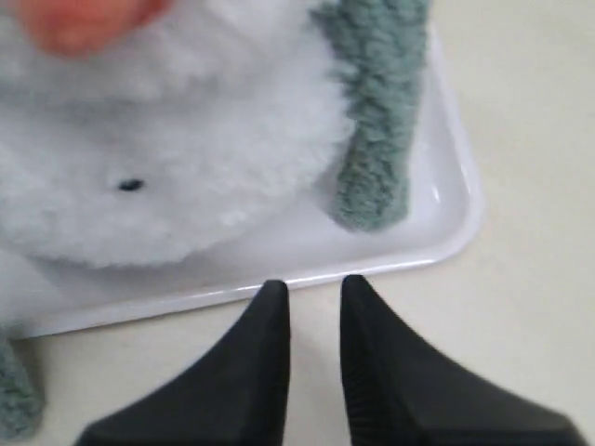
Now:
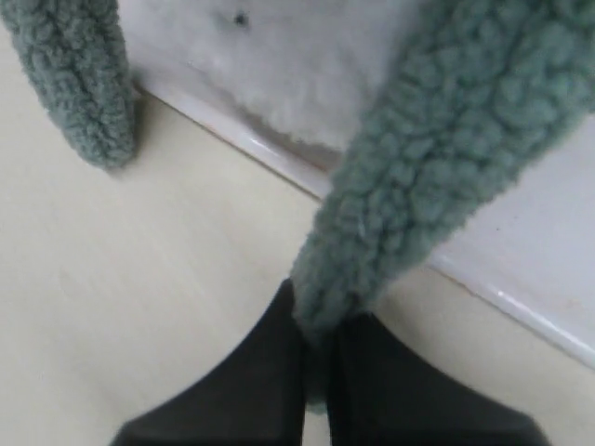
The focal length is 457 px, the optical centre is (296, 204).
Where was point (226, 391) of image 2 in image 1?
on the gripper
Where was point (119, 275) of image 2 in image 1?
out of view
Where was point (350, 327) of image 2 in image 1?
on the gripper
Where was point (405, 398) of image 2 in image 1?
on the gripper
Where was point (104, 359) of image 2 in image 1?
out of view
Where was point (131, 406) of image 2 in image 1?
out of view
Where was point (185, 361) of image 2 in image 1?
out of view
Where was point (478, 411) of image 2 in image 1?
on the gripper
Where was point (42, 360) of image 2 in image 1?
out of view
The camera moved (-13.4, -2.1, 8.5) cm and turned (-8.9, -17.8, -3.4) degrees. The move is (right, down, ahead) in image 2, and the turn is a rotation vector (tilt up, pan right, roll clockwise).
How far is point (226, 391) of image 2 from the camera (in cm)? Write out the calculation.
Match in image 1: it moves with the camera, so can't triangulate
Estimated depth ≈ 6.6 cm
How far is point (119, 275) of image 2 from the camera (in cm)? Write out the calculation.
Match in image 1: out of view, so can't triangulate
Estimated depth ≈ 17.7 cm
